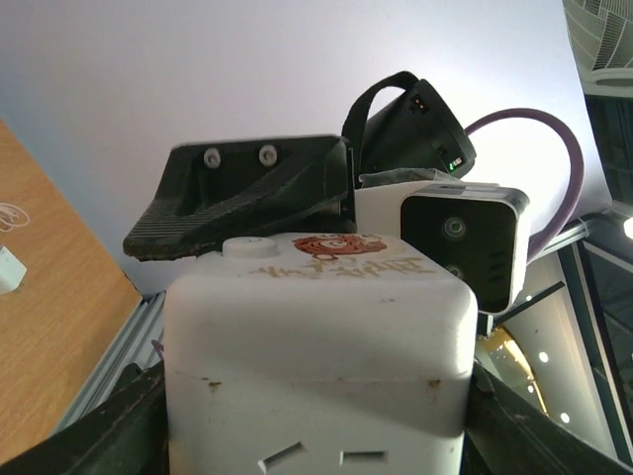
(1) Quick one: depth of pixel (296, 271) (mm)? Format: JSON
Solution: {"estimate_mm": 74}
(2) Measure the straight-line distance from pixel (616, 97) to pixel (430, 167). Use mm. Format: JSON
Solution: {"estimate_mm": 2419}
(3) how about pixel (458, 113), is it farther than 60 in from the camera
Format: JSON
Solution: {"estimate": false}
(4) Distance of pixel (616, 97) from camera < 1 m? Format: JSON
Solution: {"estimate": false}
